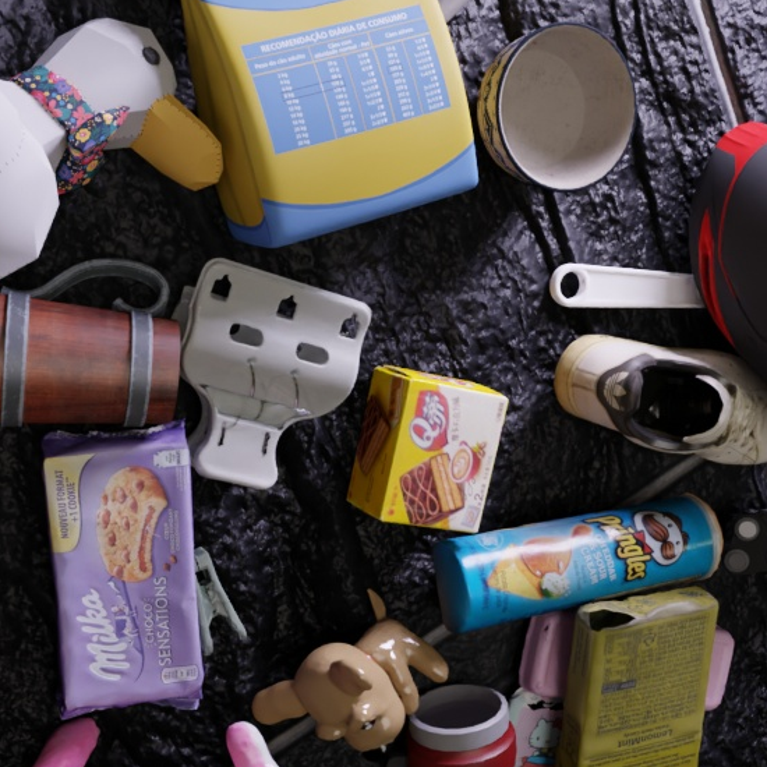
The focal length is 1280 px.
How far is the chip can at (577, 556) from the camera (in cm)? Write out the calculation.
Edge pixels: (437, 590), (721, 532)
Real span parallel to the image plane: about 22.6 cm
Span in pixels = sqrt((721 - 437)^2 + (590 - 532)^2) = 290 px
Distance = focal length * real span / span in pixels = 1280 * 22.6 / 290 = 99.8 cm
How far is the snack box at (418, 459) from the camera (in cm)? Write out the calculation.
Edge pixels: (443, 376), (412, 526)
Real span parallel to the image plane: about 11.1 cm
Span in pixels = sqrt((443 - 412)^2 + (526 - 376)^2) = 153 px
Distance = focal length * real span / span in pixels = 1280 * 11.1 / 153 = 92.9 cm
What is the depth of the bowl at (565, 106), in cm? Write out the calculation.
Edge pixels: (556, 23), (556, 190)
Real span parallel to the image plane: about 11.9 cm
Span in pixels = 190 - 23 = 167 px
Distance = focal length * real span / span in pixels = 1280 * 11.9 / 167 = 91.2 cm
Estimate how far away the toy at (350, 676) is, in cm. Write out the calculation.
Edge pixels: (257, 721), (384, 603)
Real span parallel to the image plane: about 12.7 cm
Span in pixels = sqrt((384 - 257)^2 + (721 - 603)^2) = 173 px
Distance = focal length * real span / span in pixels = 1280 * 12.7 / 173 = 94.0 cm
